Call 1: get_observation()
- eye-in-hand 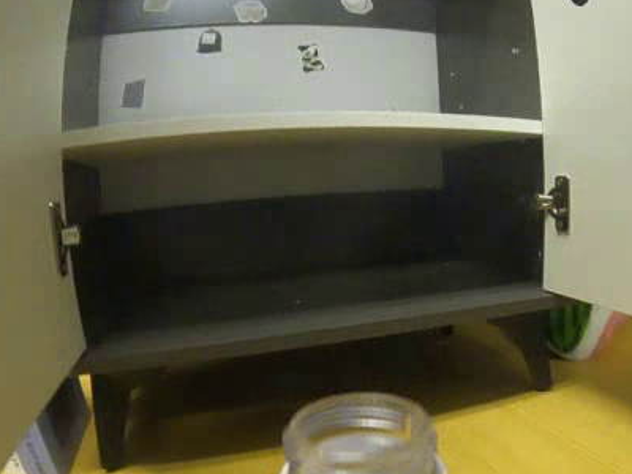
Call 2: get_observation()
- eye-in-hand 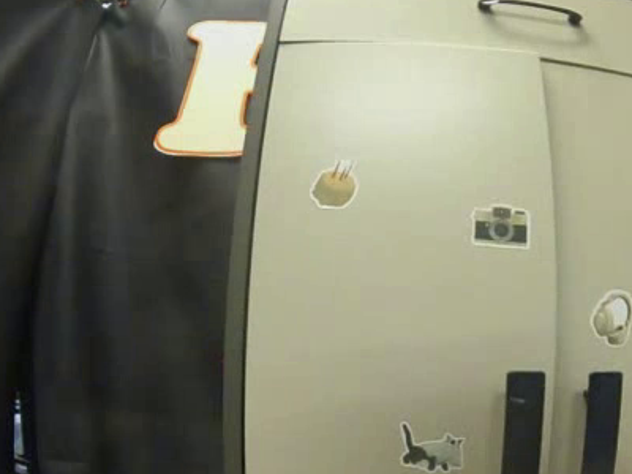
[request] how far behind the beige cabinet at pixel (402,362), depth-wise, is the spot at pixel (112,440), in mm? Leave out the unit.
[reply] 340
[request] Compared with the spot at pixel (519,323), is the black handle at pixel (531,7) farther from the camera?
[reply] Yes
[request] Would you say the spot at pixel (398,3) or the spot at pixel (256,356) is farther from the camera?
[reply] spot at pixel (398,3)
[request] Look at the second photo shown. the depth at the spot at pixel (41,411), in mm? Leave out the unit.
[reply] 668
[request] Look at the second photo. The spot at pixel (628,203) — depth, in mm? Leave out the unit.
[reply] 393
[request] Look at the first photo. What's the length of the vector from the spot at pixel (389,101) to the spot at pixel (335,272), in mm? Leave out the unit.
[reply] 285
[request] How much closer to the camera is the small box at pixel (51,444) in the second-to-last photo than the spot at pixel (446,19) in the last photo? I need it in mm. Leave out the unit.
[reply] 74
